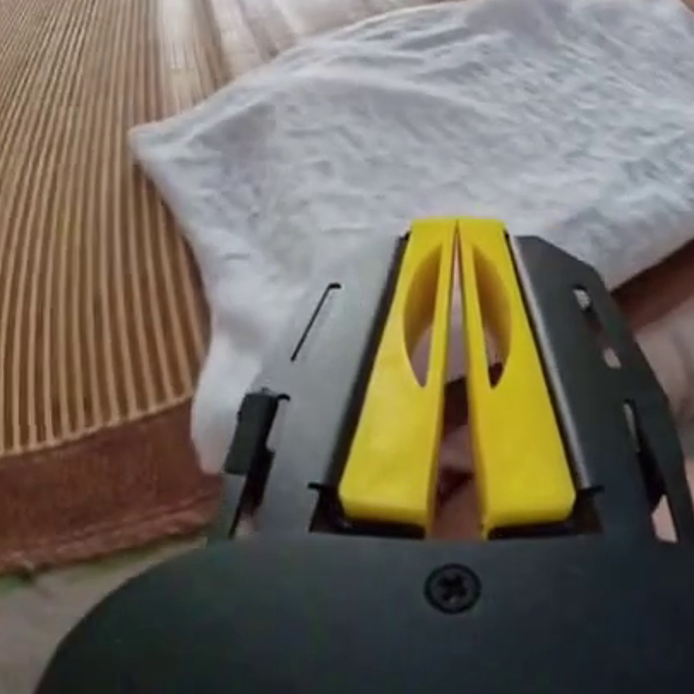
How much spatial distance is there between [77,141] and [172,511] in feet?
1.328

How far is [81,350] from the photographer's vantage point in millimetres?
325

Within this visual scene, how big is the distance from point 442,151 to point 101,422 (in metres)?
0.324

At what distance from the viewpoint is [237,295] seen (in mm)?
311

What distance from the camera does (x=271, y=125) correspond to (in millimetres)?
407

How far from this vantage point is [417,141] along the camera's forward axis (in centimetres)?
37.7

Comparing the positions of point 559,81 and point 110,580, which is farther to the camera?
point 559,81

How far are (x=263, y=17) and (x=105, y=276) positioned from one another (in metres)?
0.421

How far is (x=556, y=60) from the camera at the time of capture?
1.337 ft

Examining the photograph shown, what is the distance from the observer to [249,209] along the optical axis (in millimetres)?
353

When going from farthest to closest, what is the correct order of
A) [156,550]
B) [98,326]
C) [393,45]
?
[393,45], [98,326], [156,550]

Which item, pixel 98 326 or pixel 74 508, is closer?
pixel 74 508

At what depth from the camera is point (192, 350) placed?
31.4 centimetres

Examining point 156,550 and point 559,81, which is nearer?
point 156,550

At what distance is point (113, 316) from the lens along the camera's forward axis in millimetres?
337

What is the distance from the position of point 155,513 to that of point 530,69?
0.493 metres

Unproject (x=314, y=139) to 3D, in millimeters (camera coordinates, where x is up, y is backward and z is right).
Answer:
(176, -391, -33)

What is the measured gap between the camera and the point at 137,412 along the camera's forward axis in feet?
0.983

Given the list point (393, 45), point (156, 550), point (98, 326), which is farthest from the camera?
point (393, 45)

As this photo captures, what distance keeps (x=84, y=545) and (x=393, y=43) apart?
51.7 cm

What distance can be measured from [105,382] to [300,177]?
21.0 cm

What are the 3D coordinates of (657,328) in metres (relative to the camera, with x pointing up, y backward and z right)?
(0.004, -0.275, 0.202)

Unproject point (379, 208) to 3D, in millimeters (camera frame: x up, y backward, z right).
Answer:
(100, -339, 22)
